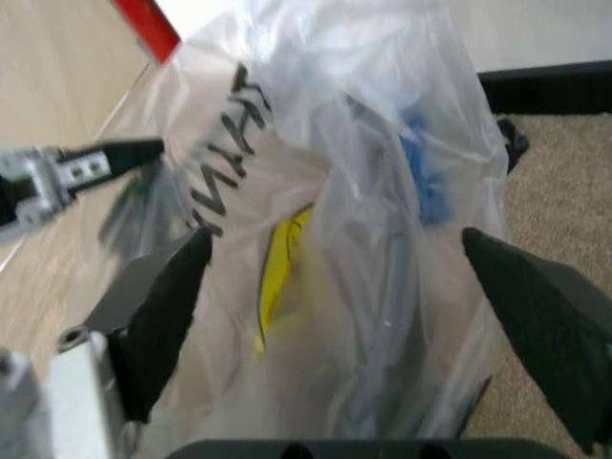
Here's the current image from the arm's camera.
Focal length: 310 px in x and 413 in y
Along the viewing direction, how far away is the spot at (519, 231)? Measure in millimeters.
350 mm
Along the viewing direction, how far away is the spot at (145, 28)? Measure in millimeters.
792 mm
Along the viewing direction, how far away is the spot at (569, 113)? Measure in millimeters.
367 mm
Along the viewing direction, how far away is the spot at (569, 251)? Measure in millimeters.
315 mm
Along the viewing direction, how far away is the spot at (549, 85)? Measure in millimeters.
362 mm
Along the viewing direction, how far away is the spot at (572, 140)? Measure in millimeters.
356 mm
